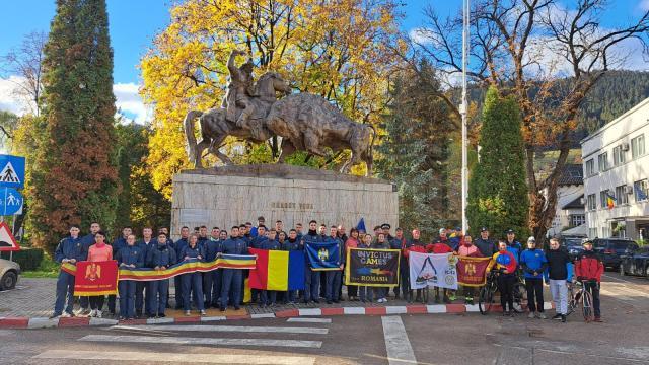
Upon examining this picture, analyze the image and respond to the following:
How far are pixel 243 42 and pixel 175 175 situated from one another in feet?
43.3

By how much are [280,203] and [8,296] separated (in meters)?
7.31

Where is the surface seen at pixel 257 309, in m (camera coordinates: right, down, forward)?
(-1.45, 2.73, 11.01)

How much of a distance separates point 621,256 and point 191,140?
21.7 meters

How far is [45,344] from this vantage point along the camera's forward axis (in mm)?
7586

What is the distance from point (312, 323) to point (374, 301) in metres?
2.76

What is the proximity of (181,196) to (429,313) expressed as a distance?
22.9ft

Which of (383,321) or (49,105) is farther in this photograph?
(49,105)

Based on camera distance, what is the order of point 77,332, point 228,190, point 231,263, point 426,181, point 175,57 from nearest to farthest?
point 77,332 → point 231,263 → point 228,190 → point 175,57 → point 426,181

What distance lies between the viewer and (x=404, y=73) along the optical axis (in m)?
29.6

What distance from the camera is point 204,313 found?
1031 centimetres

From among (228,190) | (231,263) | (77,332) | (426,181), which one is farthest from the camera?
(426,181)

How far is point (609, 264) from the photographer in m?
26.5

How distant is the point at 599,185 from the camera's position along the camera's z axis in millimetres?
44812

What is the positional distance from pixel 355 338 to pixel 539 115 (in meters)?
18.8

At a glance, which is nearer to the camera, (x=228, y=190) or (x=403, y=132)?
(x=228, y=190)

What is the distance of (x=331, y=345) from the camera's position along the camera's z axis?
7715mm

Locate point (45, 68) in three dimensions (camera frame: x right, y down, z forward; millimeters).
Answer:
(-13199, -5390, 24203)

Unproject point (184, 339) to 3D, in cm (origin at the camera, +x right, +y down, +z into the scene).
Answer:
(-222, 248, 810)

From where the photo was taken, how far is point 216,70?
24.4 metres

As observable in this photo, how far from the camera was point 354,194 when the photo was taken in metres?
15.3

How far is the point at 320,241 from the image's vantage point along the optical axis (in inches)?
468
